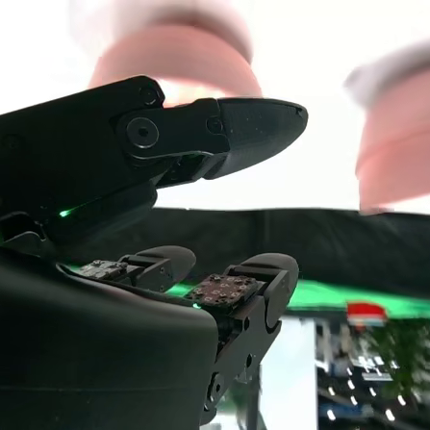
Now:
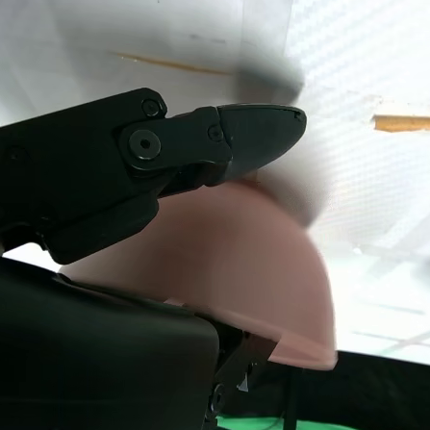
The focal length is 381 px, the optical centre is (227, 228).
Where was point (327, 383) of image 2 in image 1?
[287, 251]
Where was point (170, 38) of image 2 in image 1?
out of view
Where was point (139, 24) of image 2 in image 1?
out of view
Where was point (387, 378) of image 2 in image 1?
[336, 241]
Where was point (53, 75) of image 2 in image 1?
out of view
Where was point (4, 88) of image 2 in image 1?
out of view
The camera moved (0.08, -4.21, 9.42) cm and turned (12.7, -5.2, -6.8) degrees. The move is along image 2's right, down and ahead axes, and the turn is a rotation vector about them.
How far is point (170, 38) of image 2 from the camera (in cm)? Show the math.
Same point in image 1: out of view, so can't triangulate
Depth by eye ≈ 11.1 cm
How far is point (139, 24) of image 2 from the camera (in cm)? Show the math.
Same point in image 1: out of view, so can't triangulate
Depth by eye ≈ 10.8 cm
